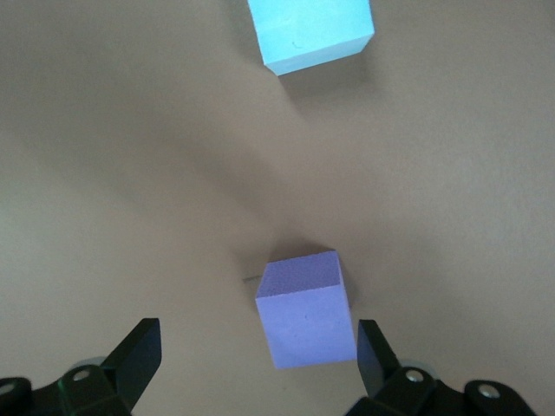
Prompt: lateral delta fingertips to the purple block
Measure in inches. Digits only. Count right as positive.
Response: 1.0

Prompt: What's the camera's distance to the purple block? Measure in inches. Digits only.
Response: 8.8

